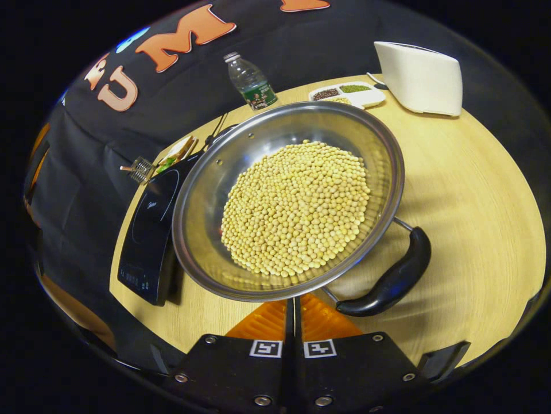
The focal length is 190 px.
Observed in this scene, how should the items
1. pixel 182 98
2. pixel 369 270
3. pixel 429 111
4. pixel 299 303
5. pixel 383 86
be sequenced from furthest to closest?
pixel 182 98, pixel 383 86, pixel 429 111, pixel 369 270, pixel 299 303

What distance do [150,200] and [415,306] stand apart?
0.510 m

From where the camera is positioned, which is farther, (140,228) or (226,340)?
(140,228)

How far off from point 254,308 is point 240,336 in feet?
0.402

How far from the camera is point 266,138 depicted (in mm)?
248

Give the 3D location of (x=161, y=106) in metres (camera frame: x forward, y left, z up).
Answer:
(0.563, 0.505, 0.490)

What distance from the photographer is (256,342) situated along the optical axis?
0.062m

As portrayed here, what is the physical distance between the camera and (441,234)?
0.417 feet

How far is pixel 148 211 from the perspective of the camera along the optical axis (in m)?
0.340

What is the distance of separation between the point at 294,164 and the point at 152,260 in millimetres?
281

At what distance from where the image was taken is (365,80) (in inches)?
14.08

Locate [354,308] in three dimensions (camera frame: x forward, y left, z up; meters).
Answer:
(0.115, -0.060, -0.091)

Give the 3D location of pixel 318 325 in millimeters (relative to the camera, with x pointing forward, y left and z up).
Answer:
(83, -23, -77)

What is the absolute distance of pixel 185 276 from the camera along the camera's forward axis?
0.259m

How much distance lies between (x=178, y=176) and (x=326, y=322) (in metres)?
0.380

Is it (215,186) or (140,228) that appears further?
(140,228)

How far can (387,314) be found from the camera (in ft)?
0.385

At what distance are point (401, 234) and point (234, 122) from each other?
53.7cm

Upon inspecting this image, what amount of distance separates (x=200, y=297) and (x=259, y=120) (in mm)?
299

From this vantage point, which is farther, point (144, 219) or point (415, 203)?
point (144, 219)

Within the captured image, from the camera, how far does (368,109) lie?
0.275 meters

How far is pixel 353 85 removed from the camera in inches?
13.11

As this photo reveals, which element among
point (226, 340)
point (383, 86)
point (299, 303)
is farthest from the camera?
point (383, 86)
